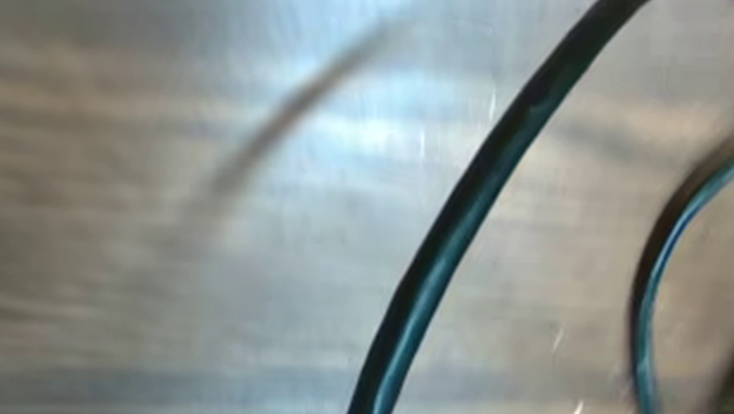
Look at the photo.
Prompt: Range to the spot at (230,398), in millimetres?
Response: Somewhere near 187 millimetres.

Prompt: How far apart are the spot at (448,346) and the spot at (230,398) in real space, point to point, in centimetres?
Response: Straight line: 5.7 centimetres.

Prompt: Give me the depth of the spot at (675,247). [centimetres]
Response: Close to 20.7 centimetres.

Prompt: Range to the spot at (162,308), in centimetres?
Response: Somewhere near 18.1 centimetres.

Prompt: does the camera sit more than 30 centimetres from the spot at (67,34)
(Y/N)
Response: N.

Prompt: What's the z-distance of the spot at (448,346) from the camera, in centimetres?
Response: Depth: 19.7 centimetres.

